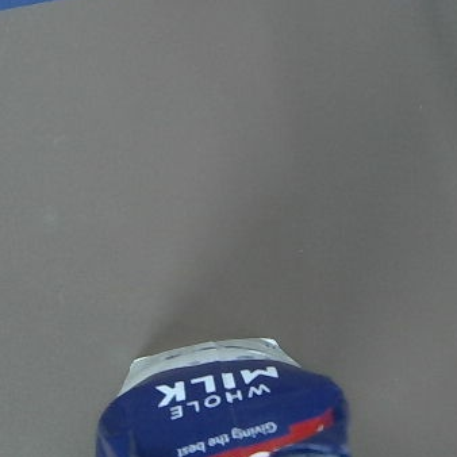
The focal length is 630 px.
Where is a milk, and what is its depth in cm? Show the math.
Location: (222, 421)
Edge pixels: (103, 412), (348, 412)
Size in pixels = 348 − 103 = 245 px
True size ≈ 7.5 cm
Depth = focal length × true size ÷ size in pixels = 630 × 7.5 ÷ 245 = 19.3 cm
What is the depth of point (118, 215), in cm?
32.7
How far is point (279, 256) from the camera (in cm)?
32.4
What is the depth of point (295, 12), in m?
0.347
